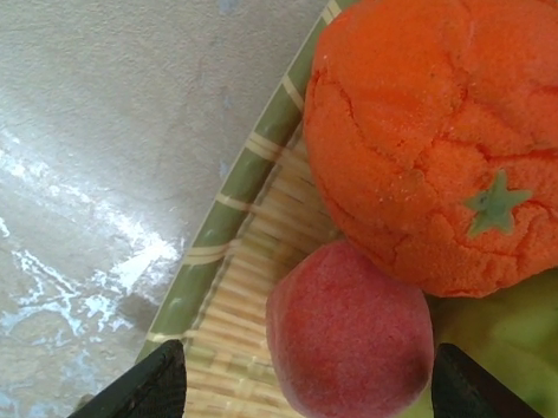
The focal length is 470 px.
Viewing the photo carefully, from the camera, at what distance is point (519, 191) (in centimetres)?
7.1

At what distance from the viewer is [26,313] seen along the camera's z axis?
138mm

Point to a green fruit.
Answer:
(524, 400)

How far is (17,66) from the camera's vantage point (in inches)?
4.53

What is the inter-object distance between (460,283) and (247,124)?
68 millimetres

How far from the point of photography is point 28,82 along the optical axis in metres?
0.12

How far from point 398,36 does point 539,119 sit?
0.02 metres

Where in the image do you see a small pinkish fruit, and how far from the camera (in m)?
(348, 332), 0.087 m

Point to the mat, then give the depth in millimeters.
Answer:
(245, 242), 123 millimeters

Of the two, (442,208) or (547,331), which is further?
(547,331)

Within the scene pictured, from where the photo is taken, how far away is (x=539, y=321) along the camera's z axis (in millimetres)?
96

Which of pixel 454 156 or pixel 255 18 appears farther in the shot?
pixel 255 18

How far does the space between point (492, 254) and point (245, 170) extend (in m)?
0.06

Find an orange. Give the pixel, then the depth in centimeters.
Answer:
(469, 131), 6.6 centimeters

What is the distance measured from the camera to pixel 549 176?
0.07m

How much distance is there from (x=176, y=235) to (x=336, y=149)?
0.07 m

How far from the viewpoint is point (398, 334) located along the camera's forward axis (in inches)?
3.49

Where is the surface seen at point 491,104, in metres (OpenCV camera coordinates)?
(0.030, -0.015, 0.065)

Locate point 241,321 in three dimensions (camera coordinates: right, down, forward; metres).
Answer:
(-0.010, 0.031, 0.129)

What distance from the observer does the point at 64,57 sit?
11.5cm

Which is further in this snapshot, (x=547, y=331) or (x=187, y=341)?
(x=187, y=341)
